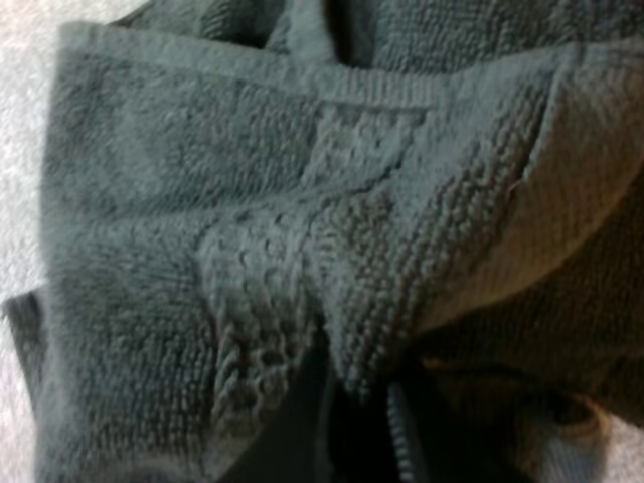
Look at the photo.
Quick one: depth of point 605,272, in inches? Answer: About 5.0 in.
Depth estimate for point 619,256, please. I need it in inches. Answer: About 5.0 in.
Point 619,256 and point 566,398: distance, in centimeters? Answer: About 3.2 cm.
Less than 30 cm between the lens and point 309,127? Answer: Yes.
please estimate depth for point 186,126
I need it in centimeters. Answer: About 16.9 cm.
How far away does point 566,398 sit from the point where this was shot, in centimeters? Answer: About 13.1 cm.
